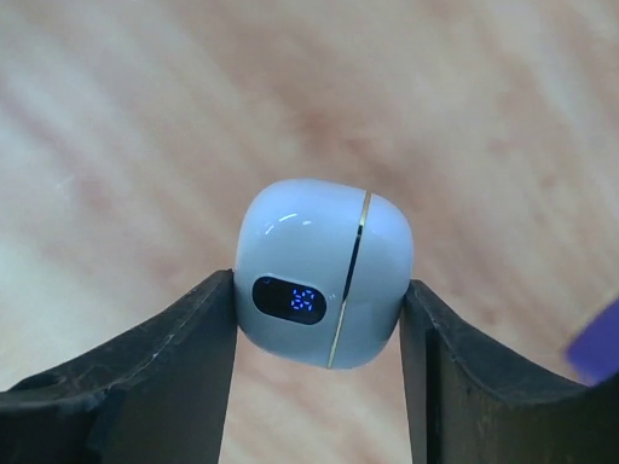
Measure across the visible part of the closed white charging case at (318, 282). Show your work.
True size ≈ 4.8 cm
Endpoints: (301, 361), (340, 186)
Size in pixels = √((340 − 301)² + (361 − 186)²) = 179 px
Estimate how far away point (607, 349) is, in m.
0.295
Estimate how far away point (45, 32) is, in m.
0.230
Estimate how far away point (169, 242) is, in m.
0.260
